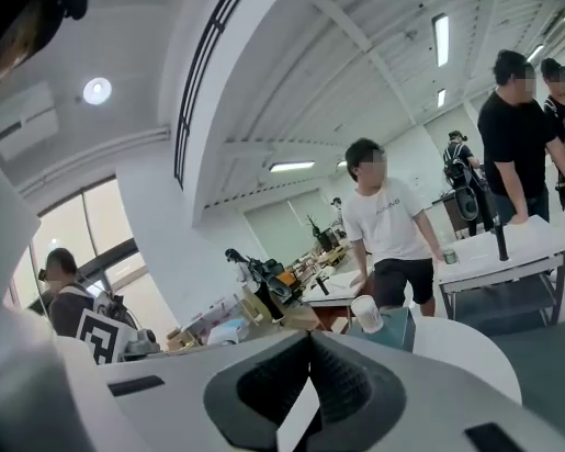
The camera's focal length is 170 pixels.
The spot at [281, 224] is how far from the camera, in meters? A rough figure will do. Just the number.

5.38

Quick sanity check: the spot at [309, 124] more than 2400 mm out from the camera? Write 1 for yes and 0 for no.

1

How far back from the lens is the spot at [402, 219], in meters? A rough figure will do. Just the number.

0.87

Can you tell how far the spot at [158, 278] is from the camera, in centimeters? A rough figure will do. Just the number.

321

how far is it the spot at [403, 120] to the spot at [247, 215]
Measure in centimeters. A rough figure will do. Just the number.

577

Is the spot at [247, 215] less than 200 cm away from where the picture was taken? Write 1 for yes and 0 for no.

0

